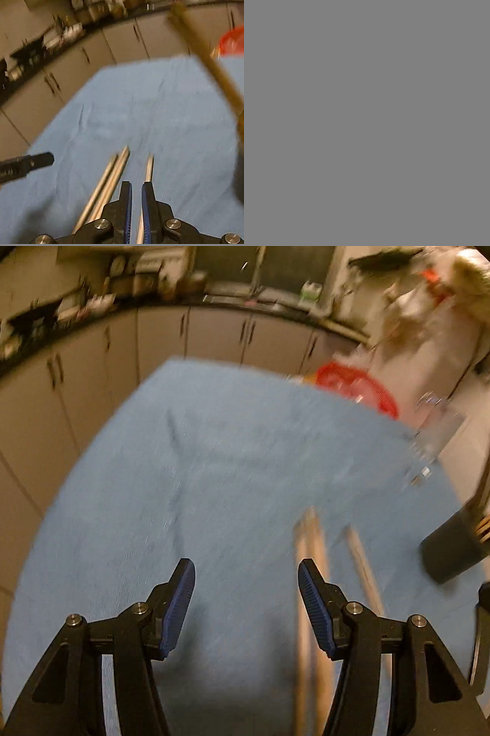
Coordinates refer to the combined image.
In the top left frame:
<question>Please compute the straight-line distance between the spot at pixel (79, 197) and the spot at pixel (11, 42). Report lengths in m. Roughly is fine.</question>
<answer>1.66 meters</answer>
<question>From where the camera is, is the spot at pixel (102, 29) the more distant one compared to the spot at pixel (5, 134)? Write 1 for yes and 0 for no.</question>
<answer>1</answer>
<question>From where this photo was taken, how far away is the spot at pixel (205, 105) in m? Roughly is fine.</question>
<answer>0.33 meters</answer>
<question>Find the difference in distance from the camera, the spot at pixel (11, 42) versus the spot at pixel (216, 139). Report lengths in m. Roughly is fine.</question>
<answer>1.11 meters</answer>
<question>How far away from the viewer does the spot at pixel (97, 222) sit in m? Roughly is fine.</question>
<answer>0.08 meters</answer>
